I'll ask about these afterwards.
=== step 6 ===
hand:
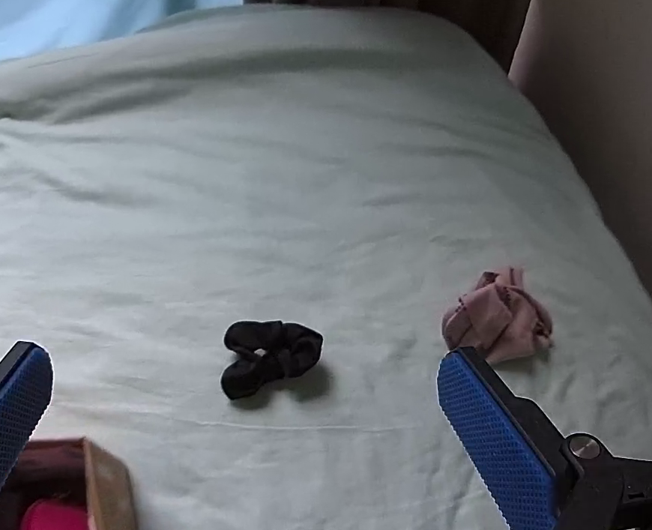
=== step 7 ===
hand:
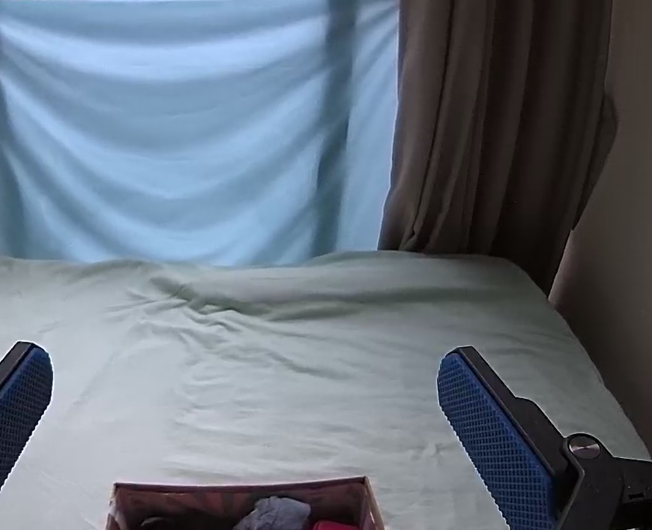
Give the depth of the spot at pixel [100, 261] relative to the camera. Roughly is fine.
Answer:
The spot at pixel [100, 261] appears at a camera distance of 106 cm.
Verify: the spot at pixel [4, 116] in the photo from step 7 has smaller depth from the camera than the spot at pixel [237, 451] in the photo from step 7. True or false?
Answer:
false
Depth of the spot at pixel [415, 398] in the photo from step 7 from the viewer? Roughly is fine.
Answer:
The spot at pixel [415, 398] in the photo from step 7 has a depth from the camera of 79 cm.
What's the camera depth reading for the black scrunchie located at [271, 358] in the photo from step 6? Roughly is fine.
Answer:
The camera is separated from the black scrunchie located at [271, 358] in the photo from step 6 by 36 cm.
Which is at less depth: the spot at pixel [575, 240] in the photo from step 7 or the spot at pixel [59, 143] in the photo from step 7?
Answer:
Out of the spot at pixel [575, 240] in the photo from step 7 and the spot at pixel [59, 143] in the photo from step 7, closest to the camera is the spot at pixel [59, 143] in the photo from step 7.
